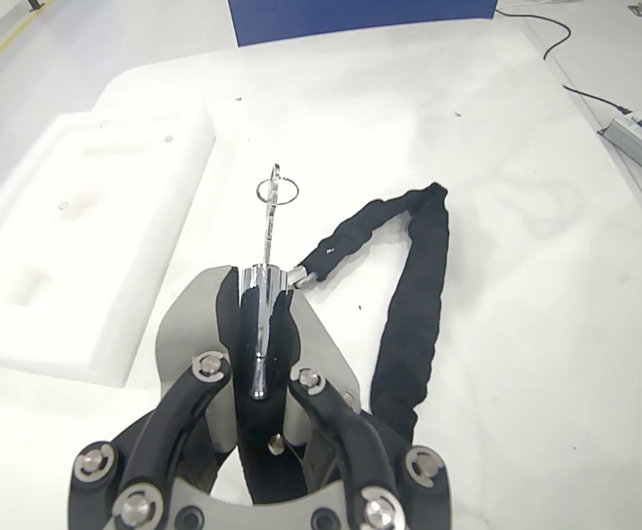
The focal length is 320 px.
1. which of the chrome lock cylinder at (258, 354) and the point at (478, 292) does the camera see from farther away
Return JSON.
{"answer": "point at (478, 292)"}
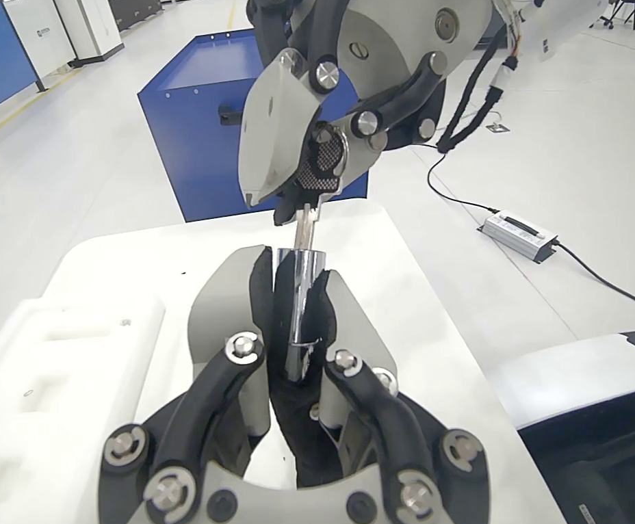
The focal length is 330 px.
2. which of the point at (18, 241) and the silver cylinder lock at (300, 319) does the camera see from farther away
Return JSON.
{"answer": "point at (18, 241)"}
